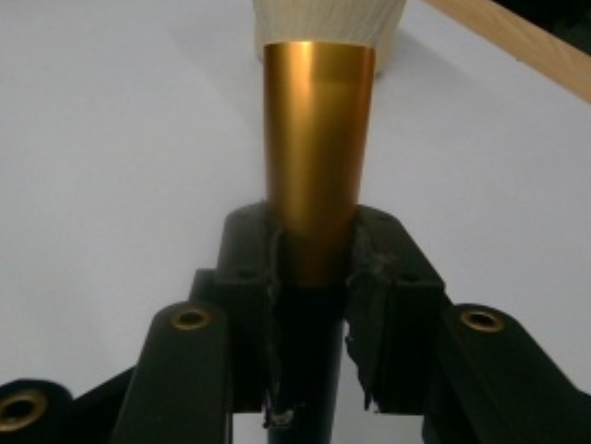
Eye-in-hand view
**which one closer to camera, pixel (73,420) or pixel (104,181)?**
Pixel (73,420)

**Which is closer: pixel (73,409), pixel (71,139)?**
Pixel (73,409)

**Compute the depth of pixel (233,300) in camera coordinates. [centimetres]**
7.5 cm

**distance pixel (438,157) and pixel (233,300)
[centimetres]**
26.9 cm

